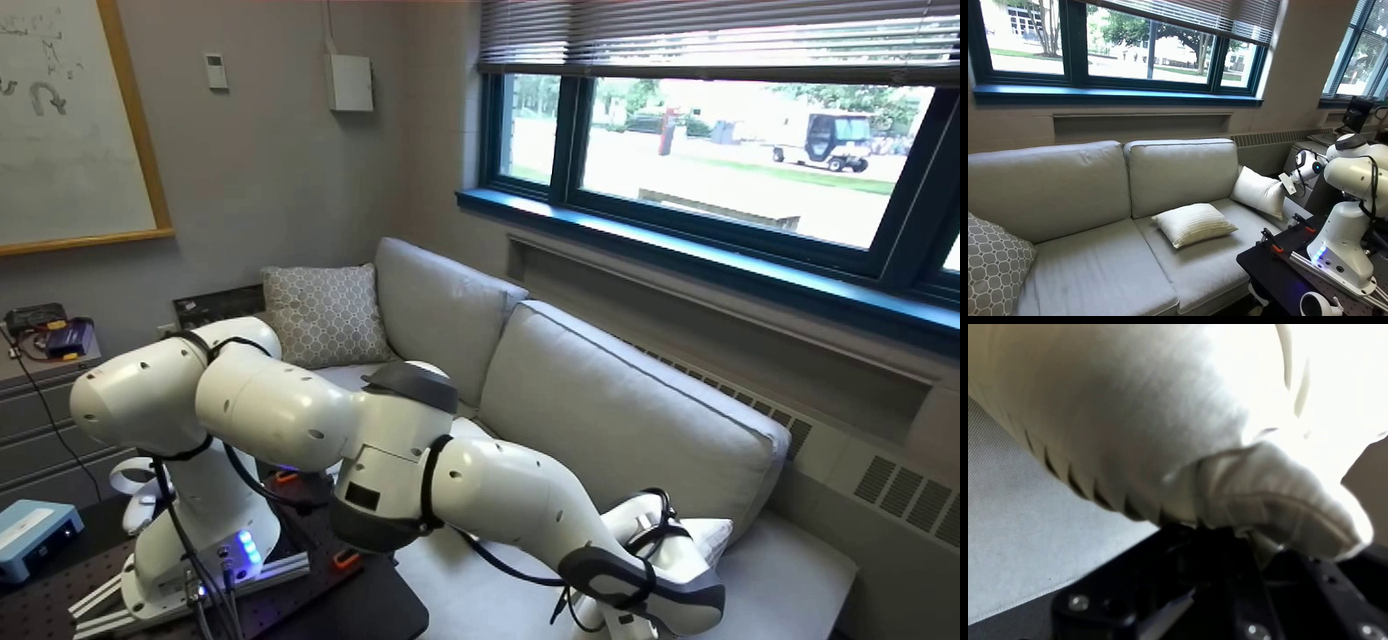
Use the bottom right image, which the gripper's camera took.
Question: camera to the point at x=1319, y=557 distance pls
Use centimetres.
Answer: I'd say 9.0 cm.

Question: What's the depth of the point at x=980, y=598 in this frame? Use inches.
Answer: Approximately 11.4 in.

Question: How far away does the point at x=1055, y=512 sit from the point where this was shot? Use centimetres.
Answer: Roughly 29.6 cm.

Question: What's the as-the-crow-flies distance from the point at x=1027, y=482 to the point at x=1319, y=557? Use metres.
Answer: 0.241 m

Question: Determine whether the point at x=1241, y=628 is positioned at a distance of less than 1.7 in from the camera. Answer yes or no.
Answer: no

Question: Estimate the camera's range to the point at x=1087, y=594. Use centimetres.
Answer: Its depth is about 8.7 cm.

